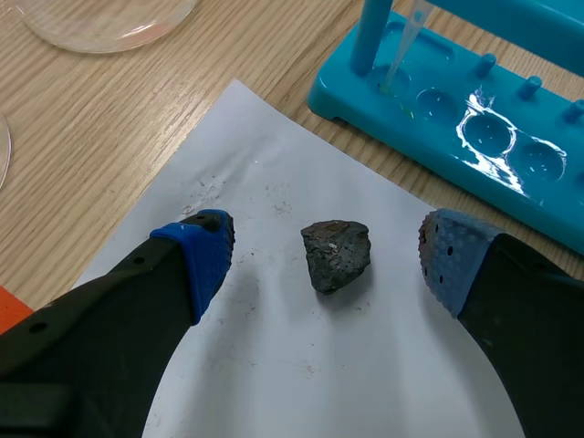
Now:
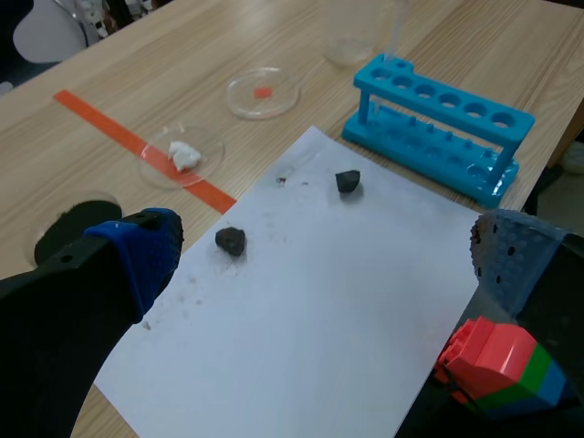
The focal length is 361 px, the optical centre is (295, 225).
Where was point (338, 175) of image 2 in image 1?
[310, 245]
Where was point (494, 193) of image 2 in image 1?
out of view
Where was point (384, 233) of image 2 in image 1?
[435, 404]
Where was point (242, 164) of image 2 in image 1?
[59, 195]
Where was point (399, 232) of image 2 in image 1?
[470, 397]
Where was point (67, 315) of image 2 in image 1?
on the gripper
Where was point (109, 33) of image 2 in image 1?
out of view
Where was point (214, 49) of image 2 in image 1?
out of view
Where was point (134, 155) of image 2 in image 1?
out of view
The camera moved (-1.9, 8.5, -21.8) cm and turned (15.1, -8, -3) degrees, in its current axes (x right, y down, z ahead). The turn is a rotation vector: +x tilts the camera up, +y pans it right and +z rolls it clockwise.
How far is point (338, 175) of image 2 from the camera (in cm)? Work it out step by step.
In image 1: (310, 245)
Lens distortion: small
With the camera's turn undone = (310, 245) rotated by (-15.1, 8, 3) degrees = (360, 348)
Parallax in y = 348 - 175 = 173 px
Pixels from centre = 348 - 225 = 123 px
Depth = (focal length * move down - pixels from centre * move ahead) / parallax = (361 * 8.5 - 123 * (-21.8)) / 173 = (3068.5 - (-2681.4)) / 173 = 5749.9 / 173 = 33.2 cm
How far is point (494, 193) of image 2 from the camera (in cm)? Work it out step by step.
In image 1: out of view, so can't triangulate
Depth by eye: about 31.1 cm
